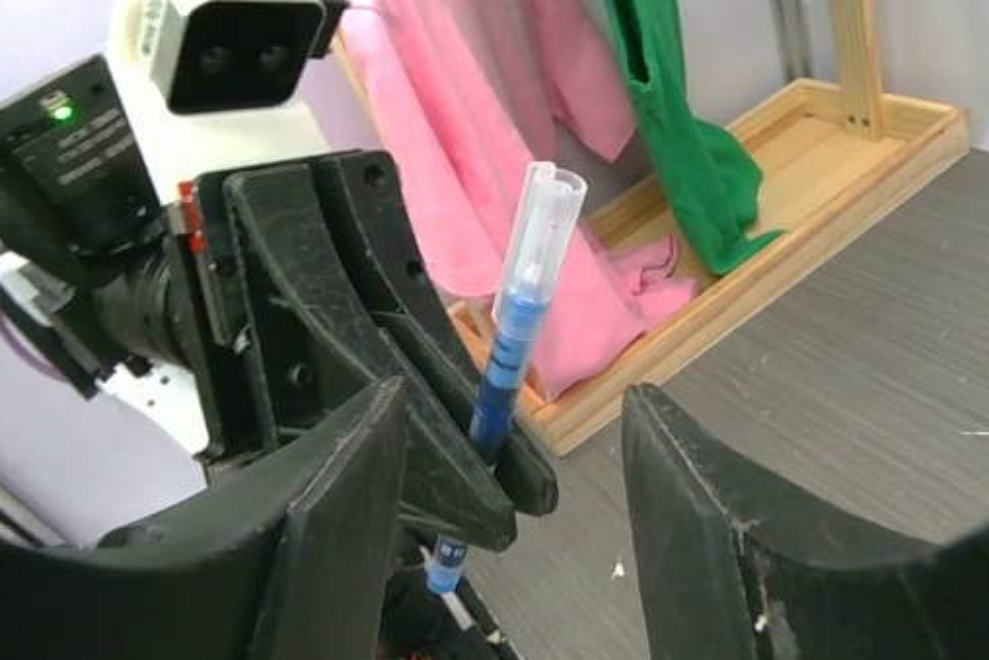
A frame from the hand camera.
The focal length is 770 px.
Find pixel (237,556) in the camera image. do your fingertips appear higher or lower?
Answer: higher
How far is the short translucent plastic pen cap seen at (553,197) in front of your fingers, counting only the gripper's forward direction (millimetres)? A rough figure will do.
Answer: ~36mm
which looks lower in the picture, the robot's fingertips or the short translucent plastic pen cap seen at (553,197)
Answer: the robot's fingertips
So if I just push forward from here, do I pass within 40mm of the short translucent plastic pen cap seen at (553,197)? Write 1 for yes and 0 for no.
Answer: 1
